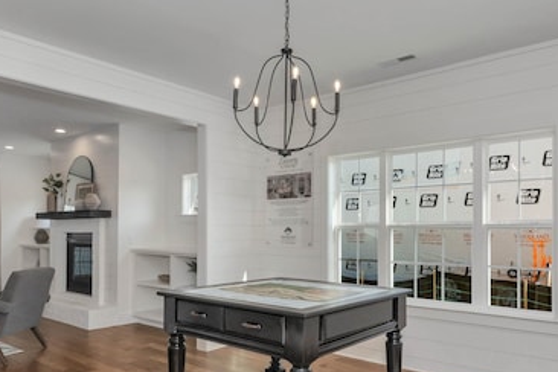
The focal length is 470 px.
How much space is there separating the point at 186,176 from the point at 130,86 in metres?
2.33

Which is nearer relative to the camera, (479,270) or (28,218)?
(479,270)

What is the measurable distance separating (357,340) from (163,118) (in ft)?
10.4

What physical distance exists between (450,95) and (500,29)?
0.75 meters

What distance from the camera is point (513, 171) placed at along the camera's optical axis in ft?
12.1

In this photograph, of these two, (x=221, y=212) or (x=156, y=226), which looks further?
(x=156, y=226)

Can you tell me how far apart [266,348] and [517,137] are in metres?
2.70

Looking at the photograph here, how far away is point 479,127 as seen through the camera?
12.4ft

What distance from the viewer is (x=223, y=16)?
3144 millimetres

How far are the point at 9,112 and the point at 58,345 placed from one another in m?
2.75

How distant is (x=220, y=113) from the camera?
5.06 metres

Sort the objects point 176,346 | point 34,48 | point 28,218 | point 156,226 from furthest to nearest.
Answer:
point 28,218
point 156,226
point 34,48
point 176,346

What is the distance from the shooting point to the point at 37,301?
4.62 meters

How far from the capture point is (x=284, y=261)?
495 cm

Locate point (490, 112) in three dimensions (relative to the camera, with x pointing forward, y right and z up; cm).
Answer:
(374, 168, 58)

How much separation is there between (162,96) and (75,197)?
2868 millimetres

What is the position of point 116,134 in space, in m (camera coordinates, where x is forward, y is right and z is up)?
(6.21, -2.08, 0.63)

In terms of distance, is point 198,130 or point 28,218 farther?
point 28,218

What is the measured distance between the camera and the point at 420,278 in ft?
13.4

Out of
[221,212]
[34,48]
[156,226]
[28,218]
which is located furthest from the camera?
[28,218]

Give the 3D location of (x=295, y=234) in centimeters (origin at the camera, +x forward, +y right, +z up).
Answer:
(489, 17, -51)

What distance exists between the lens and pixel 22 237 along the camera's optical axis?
845 cm

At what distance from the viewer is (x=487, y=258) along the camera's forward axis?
3713 millimetres
